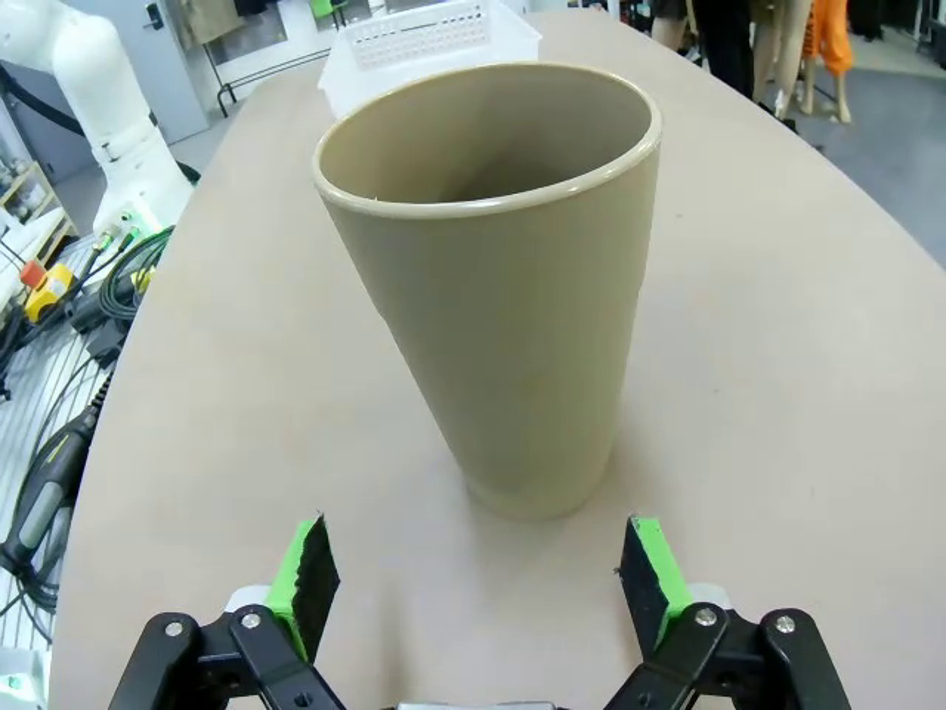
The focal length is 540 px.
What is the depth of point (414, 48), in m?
0.639
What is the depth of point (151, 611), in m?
0.212
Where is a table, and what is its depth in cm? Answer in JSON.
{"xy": [784, 372], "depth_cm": 24.2}
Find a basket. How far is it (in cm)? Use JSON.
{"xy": [422, 33], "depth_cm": 62.4}
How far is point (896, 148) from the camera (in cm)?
187.1
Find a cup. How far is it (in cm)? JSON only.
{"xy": [503, 296], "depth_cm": 11.4}
